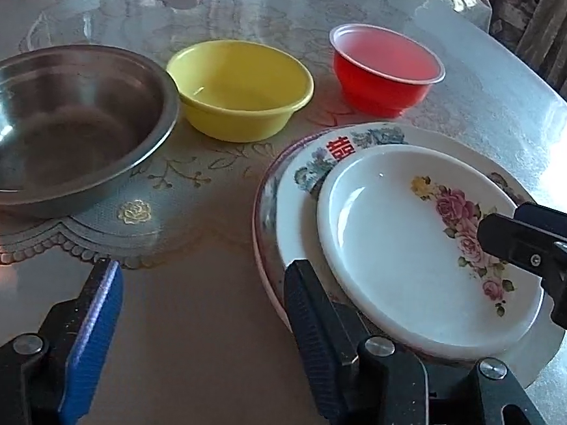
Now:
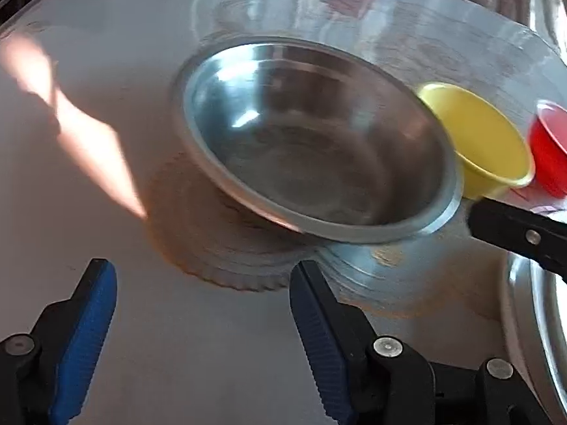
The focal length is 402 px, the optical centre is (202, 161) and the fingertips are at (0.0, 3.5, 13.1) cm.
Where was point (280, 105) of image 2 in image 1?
[25, 112]
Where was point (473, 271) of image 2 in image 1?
[231, 209]
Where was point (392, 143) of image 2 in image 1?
[129, 106]
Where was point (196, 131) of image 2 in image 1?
out of view
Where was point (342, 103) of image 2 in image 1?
[68, 90]
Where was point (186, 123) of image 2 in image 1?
out of view
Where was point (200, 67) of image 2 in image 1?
out of view
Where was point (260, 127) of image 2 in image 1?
[18, 135]
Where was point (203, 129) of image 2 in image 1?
out of view
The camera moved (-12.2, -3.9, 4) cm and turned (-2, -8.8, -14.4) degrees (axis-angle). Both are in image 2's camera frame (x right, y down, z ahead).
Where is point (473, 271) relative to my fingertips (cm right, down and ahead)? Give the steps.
Same point in image 1: (231, 209)
Lens distortion: too large to triangulate
Depth ≈ 21.5 cm
Right of the camera ≈ 18.1 cm
Down from the camera ≈ 7.3 cm
From the fingertips = (right, down, depth) - fingertips = (18.1, 7.3, 21.5) - (0.0, 3.5, 13.1) = (18.1, 3.8, 8.4) cm
Would the fingertips close on that exact spot? no
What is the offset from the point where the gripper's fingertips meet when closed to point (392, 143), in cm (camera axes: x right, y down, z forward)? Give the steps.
Same point in image 1: (129, 106)
Lens distortion: too large to triangulate
Depth ≈ 25.5 cm
Right of the camera ≈ 13.2 cm
Down from the camera ≈ -1.3 cm
From the fingertips = (right, down, depth) - fingertips = (13.2, -1.3, 25.5) - (0.0, 3.5, 13.1) = (13.2, -4.8, 12.4) cm
Would the fingertips close on that exact spot? no
